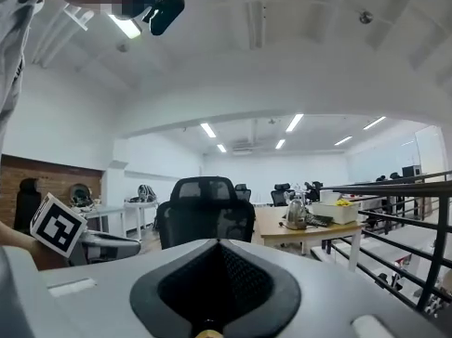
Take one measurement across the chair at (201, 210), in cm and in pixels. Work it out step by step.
True size ≈ 51.2 cm
Edges: (157, 214), (253, 206)
Size in the image = √((253 − 157)² + (214 − 206)²) = 96 px
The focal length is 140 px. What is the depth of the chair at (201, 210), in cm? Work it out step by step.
Depth = focal length × true size / size in the image = 140 × 51.2 / 96 = 74.7 cm
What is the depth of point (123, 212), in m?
2.05
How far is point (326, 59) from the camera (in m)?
1.72
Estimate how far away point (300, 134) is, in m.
5.08
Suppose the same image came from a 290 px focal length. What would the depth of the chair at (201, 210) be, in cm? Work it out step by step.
Depth = focal length × true size / size in the image = 290 × 51.2 / 96 = 154.7 cm
